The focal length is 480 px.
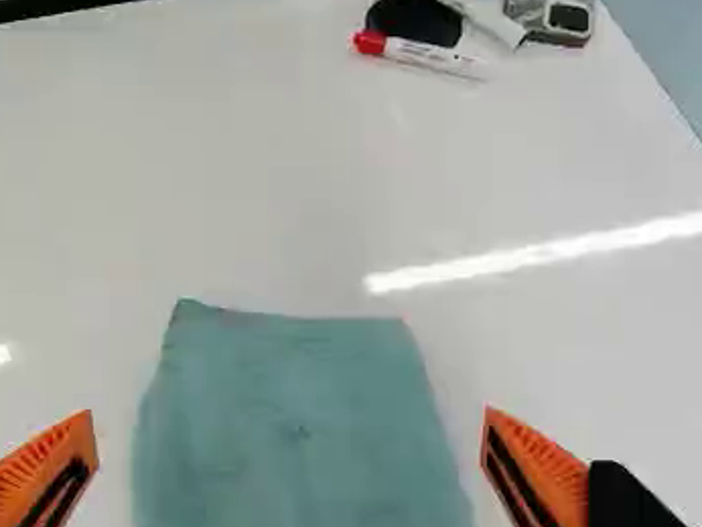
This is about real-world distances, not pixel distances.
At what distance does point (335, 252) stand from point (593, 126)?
248 mm

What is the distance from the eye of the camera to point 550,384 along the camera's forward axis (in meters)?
0.33

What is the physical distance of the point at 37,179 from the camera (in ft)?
1.19

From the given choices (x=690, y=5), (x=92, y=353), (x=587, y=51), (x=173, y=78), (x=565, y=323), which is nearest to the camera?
(x=92, y=353)

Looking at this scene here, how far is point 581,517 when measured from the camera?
117 mm

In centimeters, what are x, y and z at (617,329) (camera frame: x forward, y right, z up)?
(35.7, 18.0, -4.7)

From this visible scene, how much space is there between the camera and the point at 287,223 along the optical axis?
367 mm

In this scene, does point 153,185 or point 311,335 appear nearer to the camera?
point 311,335

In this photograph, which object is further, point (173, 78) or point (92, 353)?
point (173, 78)

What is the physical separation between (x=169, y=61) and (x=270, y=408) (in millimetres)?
331

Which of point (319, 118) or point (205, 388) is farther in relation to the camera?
point (319, 118)

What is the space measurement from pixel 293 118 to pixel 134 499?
31.4cm

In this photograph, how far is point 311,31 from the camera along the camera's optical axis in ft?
1.53

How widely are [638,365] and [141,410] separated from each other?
1.081ft

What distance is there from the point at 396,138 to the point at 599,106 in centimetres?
17.8

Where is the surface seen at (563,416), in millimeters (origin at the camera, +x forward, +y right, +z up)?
(322, 134, -99)

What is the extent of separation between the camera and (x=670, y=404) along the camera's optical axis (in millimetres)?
334

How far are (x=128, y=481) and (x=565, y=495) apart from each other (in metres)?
0.25

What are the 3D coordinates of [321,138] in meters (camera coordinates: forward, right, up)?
(0.410, -0.026, 0.101)

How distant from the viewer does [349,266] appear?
1.169ft

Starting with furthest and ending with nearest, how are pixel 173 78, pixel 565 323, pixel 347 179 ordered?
pixel 173 78 > pixel 347 179 > pixel 565 323

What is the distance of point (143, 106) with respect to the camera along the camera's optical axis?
40.8 cm

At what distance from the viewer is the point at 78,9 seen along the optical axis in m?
0.46
